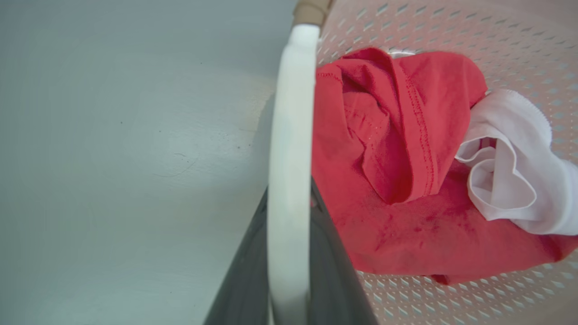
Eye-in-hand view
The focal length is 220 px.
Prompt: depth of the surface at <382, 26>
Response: 5.4 inches

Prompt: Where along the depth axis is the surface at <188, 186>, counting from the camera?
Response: 7.9 inches

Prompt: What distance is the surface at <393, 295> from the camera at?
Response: 6.9 inches

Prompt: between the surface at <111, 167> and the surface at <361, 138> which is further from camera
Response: the surface at <111, 167>

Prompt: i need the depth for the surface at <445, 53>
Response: 6.3 inches

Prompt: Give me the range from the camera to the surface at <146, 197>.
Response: 7.7 inches

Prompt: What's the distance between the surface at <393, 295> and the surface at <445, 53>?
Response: 7.6 inches

